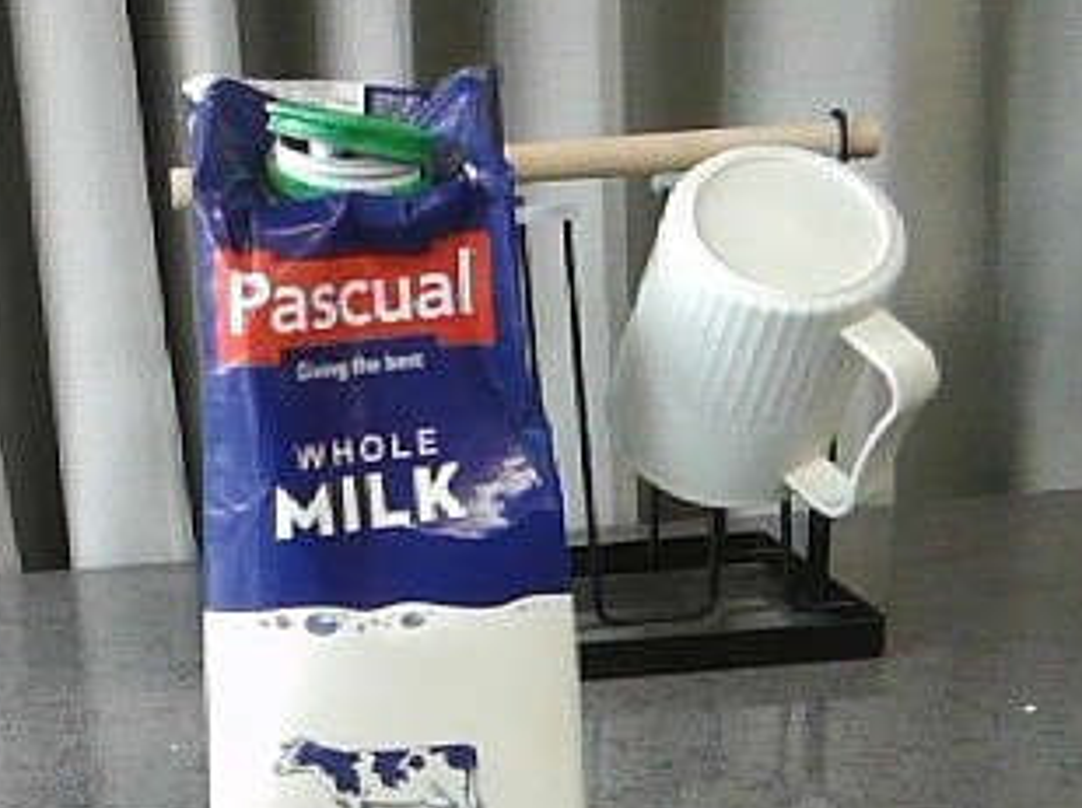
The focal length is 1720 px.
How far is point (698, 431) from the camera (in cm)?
57.6
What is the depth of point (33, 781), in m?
0.539
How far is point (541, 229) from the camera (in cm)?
58.3
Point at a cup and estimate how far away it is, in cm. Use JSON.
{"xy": [761, 327], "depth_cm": 53.3}
